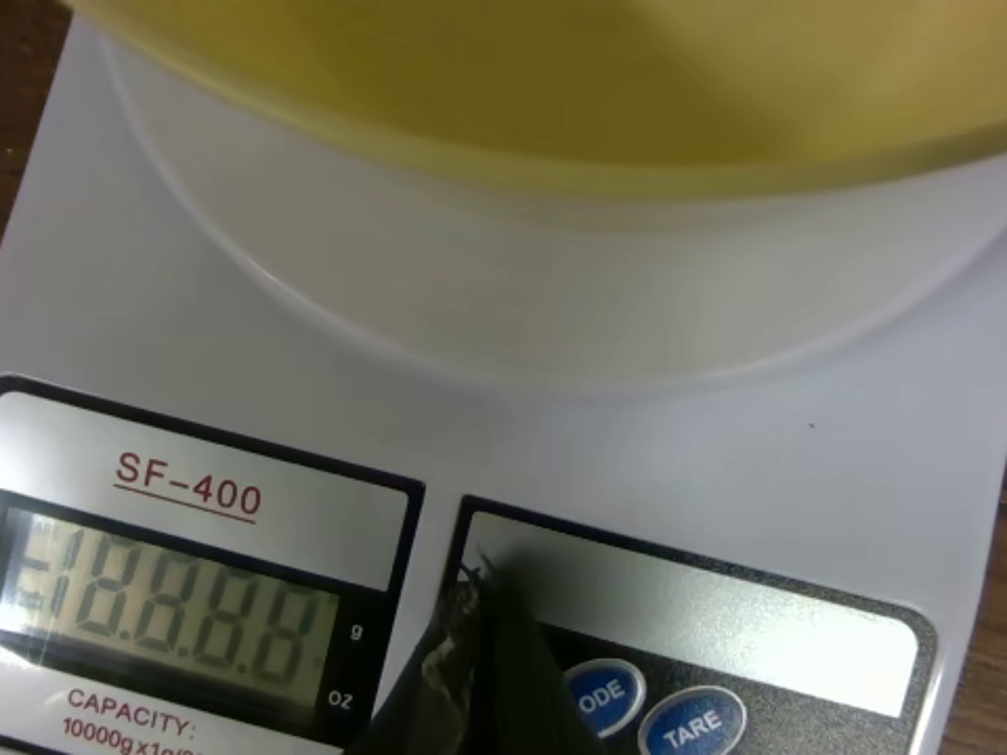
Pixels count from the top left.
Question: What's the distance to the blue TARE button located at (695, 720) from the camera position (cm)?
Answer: Approx. 9.6 cm.

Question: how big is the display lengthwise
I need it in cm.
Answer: Approx. 5.0 cm.

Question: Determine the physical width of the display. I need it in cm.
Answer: Approx. 1.7 cm.

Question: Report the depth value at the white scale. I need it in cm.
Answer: Approx. 10.0 cm.

